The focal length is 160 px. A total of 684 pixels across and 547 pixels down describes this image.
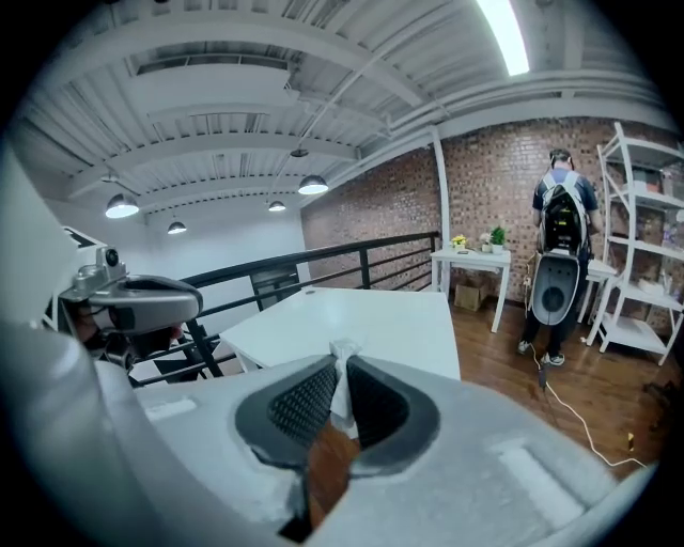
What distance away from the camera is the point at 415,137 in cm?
192.2

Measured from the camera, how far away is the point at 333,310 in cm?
67.2

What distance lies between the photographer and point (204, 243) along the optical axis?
13.241 ft

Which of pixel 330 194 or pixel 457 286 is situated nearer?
pixel 457 286

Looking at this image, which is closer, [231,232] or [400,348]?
[400,348]

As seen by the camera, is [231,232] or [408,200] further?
[231,232]

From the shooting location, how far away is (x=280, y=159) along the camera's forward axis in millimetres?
2967

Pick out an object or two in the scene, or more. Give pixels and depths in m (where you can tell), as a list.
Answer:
- person (587, 193)
- small white tissue (342, 396)
- small white table (471, 261): 1.298 m

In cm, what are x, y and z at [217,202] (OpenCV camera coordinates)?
(-397.5, -224.5, 406.2)

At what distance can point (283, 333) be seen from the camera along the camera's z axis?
0.535 m

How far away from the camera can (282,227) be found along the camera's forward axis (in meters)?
5.499

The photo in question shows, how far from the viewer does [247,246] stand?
4.860 m

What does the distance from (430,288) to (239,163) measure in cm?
429.3

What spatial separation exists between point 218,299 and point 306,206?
14.211 ft

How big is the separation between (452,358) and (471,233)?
2272 millimetres

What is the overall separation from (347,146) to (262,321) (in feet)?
11.652

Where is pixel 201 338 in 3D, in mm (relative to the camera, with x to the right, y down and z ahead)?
(-876, 396, 761)

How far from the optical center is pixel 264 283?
5.567 metres
